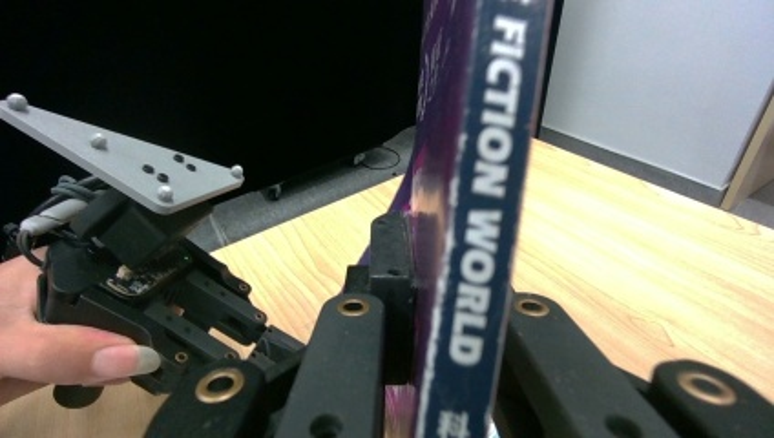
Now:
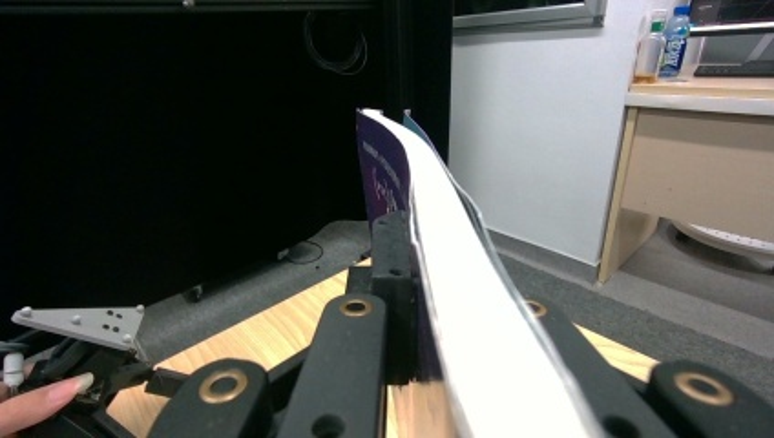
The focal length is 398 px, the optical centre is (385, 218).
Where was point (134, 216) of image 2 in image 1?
[216, 106]
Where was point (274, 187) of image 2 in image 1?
[354, 83]
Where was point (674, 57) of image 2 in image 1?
out of view
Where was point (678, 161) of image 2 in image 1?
out of view
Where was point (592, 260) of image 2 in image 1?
[718, 182]
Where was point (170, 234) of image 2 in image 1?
[251, 128]
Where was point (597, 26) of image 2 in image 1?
out of view
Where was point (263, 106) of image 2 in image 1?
out of view
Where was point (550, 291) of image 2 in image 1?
hidden
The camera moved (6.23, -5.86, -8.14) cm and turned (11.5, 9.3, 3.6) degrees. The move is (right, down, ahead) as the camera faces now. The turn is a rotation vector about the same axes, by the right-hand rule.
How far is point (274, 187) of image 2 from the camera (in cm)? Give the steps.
Match in image 1: (354, 83)
Lens distortion: small
Corrected for the turn = (354, 83) rotated by (-11.5, -9.3, -3.6) degrees = (285, 169)
Parallax in y = 169 - 187 = -18 px
Pixels from centre = 169 - 218 = -49 px
Depth = (focal length * move down - pixels from centre * move ahead) / parallax = (398 * (-5.86) - (-49) * (-8.14)) / (-18) = (-2332.28 - 398.86) / (-18) = -2731.14 / (-18) = 151.7 cm
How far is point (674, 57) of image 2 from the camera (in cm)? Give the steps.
Match in image 1: out of view, so can't triangulate
Estimated depth: about 124.0 cm
